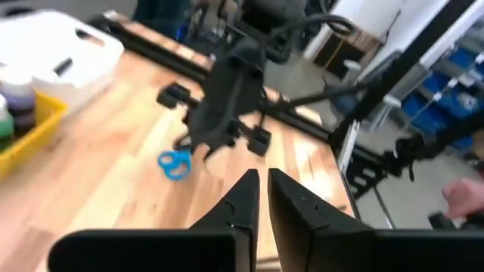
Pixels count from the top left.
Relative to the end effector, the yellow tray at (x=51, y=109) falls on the left.
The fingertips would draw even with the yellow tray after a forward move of 22.6 cm.
